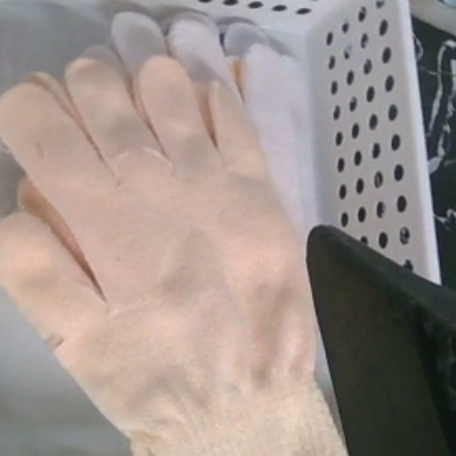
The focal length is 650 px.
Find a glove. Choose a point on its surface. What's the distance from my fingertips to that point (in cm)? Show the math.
Where the fingertips would meet: at (137, 239), depth ≈ 14.9 cm
Glove: at (171, 209), depth ≈ 28.6 cm
Forward = object depth - fingertip depth = 28.6 - 14.9 = 13.7 cm
Right of the fingertips ≈ 1.4 cm
Down from the fingertips ≈ 0.4 cm
Straight-line distance = √(forward² + right² + down²) = √(13.7² + 1.4² + 0.4²) = 13.8 cm
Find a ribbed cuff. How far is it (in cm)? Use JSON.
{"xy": [261, 453], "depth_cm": 26.5}
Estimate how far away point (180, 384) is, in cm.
26.3
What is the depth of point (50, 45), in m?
0.350
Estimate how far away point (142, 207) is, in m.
0.283
